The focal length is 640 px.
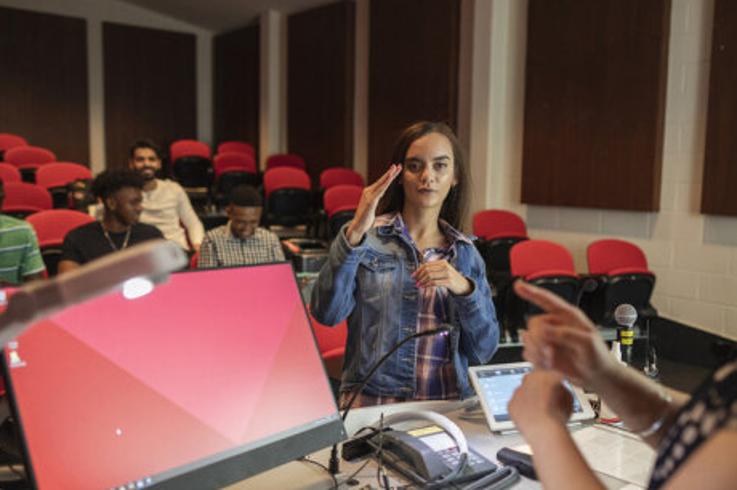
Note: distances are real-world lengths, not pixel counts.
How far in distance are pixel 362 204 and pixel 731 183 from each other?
3.79 meters

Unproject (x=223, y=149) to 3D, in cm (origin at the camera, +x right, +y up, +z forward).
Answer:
(-206, 136, 943)

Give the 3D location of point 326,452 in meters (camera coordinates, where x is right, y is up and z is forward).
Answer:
(-0.09, -0.47, 1.44)

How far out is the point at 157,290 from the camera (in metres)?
1.05

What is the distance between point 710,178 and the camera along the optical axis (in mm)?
4590

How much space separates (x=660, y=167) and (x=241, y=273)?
463cm

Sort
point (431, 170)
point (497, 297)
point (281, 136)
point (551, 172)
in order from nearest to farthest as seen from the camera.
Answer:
1. point (431, 170)
2. point (497, 297)
3. point (551, 172)
4. point (281, 136)

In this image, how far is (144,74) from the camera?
34.6ft

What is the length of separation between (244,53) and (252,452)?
969 centimetres

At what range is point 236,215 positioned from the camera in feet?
13.4

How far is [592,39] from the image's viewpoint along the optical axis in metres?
5.32

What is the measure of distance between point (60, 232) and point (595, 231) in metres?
4.14

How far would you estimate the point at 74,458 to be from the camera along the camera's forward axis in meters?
0.90

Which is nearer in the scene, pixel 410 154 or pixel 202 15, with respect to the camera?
pixel 410 154

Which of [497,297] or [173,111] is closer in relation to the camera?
[497,297]

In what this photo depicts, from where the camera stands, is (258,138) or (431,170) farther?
(258,138)

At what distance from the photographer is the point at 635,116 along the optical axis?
198 inches

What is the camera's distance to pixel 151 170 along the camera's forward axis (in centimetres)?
578

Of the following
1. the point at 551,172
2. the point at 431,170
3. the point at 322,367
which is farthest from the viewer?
the point at 551,172

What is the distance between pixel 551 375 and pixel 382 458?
609mm

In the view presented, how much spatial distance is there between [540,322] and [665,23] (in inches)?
191

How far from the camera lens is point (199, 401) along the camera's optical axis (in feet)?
3.44

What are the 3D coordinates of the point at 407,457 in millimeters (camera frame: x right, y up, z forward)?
(82, -441, 1314)
